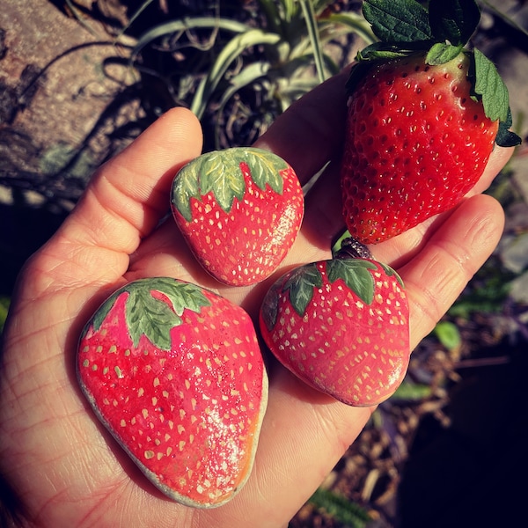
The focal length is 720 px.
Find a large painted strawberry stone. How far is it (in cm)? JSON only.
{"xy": [177, 386], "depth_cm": 17.9}
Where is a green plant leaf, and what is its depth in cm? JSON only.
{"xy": [186, 27], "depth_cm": 23.9}
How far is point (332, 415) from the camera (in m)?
0.209
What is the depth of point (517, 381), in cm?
30.1
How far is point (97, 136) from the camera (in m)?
0.282
